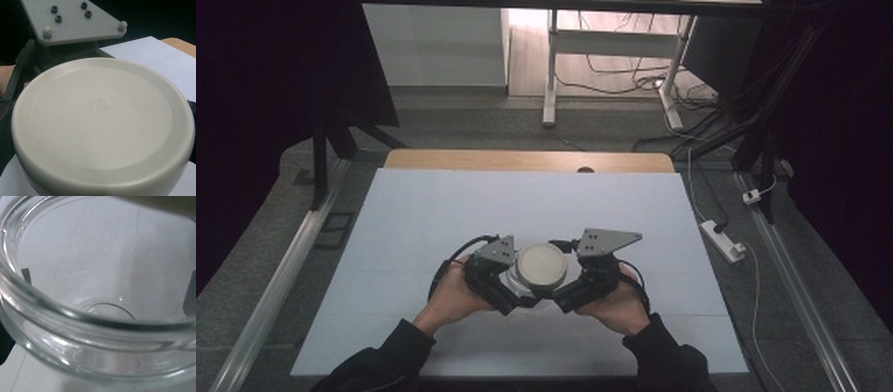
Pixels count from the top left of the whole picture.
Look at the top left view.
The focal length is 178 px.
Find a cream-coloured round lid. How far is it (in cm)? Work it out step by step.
Location: (103, 123)
Edge pixels: (11, 127), (194, 127)
Apparent span = 194 − 11 = 183 px
True span ≈ 7.4 cm
Depth = focal length × true span / apparent span = 178 × 7.4 / 183 = 7.2 cm
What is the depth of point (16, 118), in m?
0.075
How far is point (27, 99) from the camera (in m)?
0.083
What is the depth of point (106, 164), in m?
0.062
